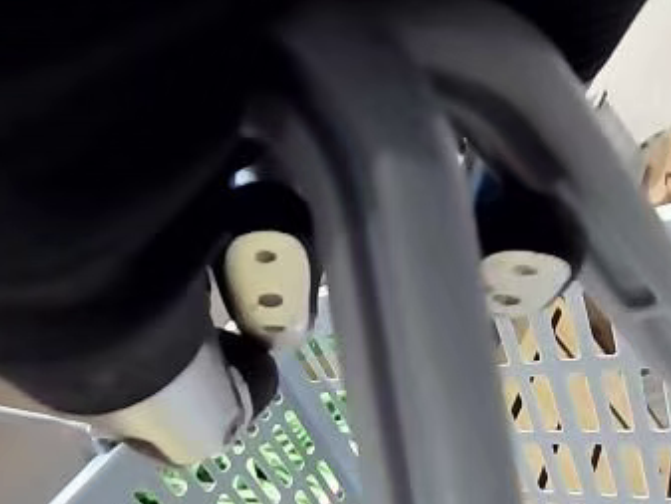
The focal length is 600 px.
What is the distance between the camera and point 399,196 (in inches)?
2.18

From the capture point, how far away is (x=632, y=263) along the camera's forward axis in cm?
9.6

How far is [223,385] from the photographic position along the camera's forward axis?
0.093 meters

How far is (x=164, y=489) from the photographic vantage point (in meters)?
0.285

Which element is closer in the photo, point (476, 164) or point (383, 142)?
point (383, 142)

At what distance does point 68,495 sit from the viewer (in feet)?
0.848

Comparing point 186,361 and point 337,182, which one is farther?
point 186,361

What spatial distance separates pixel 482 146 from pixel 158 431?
6.1 cm

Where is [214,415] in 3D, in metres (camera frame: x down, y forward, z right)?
(0.027, 0.094, -0.020)

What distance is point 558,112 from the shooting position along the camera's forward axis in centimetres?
7.4

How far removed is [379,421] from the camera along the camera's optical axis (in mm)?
55

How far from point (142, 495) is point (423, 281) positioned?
0.292 metres

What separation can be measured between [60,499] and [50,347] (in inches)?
9.53

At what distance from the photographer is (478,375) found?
0.176 ft

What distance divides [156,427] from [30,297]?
0.037m

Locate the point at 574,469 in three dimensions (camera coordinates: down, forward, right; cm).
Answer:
(10.3, 28.5, 11.2)

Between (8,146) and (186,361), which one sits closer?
(8,146)

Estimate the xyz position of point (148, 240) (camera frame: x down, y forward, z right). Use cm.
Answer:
(-0.1, 6.1, -1.9)

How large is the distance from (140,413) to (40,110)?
1.84 inches

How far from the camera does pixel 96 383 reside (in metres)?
0.070
